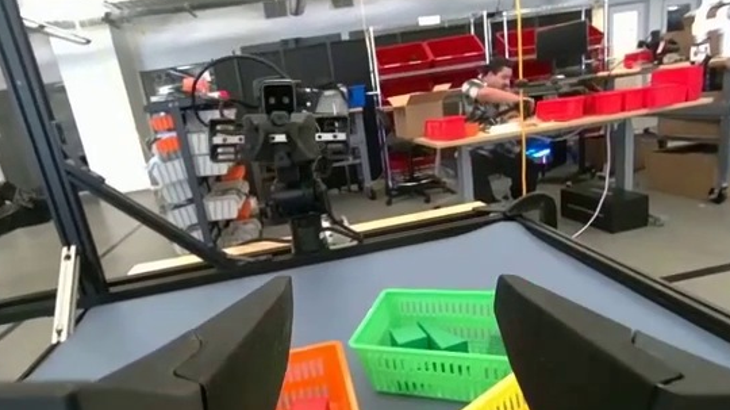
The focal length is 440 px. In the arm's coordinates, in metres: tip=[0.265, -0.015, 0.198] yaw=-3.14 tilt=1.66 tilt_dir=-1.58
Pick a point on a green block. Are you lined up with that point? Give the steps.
Green block: pixel (408, 337)
Spot straight below the gripper: below the picture
Gap right in the picture ≈ 0.015 m
Gap up in the picture ≈ 0.274 m
Picture right, in the arm's axes = (cos(yaw), sin(yaw)) = (cos(-3.14), sin(-3.14)) = (-1.000, -0.002)
Picture up, in the arm's axes = (-sin(yaw), cos(yaw)) = (0.002, -1.000)
Move = gap right · picture right + gap up · picture up = 0.015 · (-1.000, -0.002) + 0.274 · (0.002, -1.000) = (-0.014, -0.274) m
Goal = tip + move = (0.265, -0.015) + (-0.014, -0.274) = (0.251, -0.289) m
Length of the move = √((-0.014)² + (-0.274)²) = 0.274 m
Lined up (within 0.02 m)? 0.274 ≥ 0.02, so no
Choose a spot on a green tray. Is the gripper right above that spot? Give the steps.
Green tray: pixel (453, 376)
Spot straight below the gripper: below the picture
Gap right in the picture ≈ 0.043 m
Gap up in the picture ≈ 0.207 m
Picture right, in the arm's axes = (cos(yaw), sin(yaw)) = (cos(-3.14), sin(-3.14)) = (-1.000, -0.002)
Picture up, in the arm's axes = (-sin(yaw), cos(yaw)) = (0.002, -1.000)
Move = gap right · picture right + gap up · picture up = 0.043 · (-1.000, -0.002) + 0.207 · (0.002, -1.000) = (-0.043, -0.207) m
Goal = tip + move = (0.265, -0.015) + (-0.043, -0.207) = (0.222, -0.222) m
Length of the move = √((-0.043)² + (-0.207)²) = 0.211 m
Lined up (within 0.02 m)? 0.211 ≥ 0.02, so no
